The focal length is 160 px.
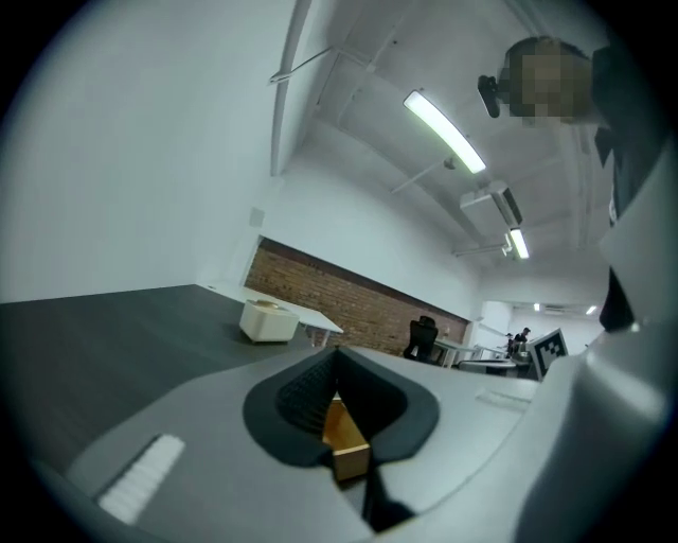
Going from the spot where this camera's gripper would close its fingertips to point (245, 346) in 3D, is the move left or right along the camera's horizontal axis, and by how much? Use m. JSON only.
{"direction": "left", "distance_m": 0.296}

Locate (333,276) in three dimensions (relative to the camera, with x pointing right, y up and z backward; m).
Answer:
(-0.042, -0.095, -2.150)

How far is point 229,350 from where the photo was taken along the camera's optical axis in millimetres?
371

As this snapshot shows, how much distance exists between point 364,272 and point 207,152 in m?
2.04

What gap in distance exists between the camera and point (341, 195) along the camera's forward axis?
2.12m

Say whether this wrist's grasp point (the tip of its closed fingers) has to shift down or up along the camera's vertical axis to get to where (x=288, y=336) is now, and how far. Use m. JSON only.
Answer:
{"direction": "down", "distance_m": 0.213}

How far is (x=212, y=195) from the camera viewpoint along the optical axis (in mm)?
688

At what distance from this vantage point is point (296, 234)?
6.170 feet

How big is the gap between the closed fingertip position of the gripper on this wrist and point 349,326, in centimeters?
222.1

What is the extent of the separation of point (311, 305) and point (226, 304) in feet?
4.36

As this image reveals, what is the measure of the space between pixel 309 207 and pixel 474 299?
4411mm

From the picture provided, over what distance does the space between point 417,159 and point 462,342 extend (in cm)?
427.6

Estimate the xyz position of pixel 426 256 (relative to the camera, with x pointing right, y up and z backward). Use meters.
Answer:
(1.630, 0.238, -2.666)

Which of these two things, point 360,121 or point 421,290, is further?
point 421,290

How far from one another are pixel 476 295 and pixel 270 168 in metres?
5.09

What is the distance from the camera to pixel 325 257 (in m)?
2.01

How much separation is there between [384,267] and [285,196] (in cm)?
167.0

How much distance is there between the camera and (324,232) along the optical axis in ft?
6.60

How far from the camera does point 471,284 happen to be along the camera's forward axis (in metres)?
3.31

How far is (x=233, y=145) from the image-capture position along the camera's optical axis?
63.6cm

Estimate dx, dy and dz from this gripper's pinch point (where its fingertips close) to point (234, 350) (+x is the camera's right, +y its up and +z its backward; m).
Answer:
(-0.299, -0.180, -0.276)

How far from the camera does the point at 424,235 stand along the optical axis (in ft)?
8.79

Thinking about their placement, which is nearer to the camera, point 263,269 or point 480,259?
point 263,269

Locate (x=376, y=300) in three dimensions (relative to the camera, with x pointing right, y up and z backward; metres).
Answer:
(0.616, -0.481, -2.378)

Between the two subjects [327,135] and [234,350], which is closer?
[234,350]

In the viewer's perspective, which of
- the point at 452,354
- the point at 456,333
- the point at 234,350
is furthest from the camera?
the point at 456,333

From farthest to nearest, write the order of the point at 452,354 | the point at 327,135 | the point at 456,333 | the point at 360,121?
the point at 456,333 > the point at 452,354 > the point at 327,135 > the point at 360,121
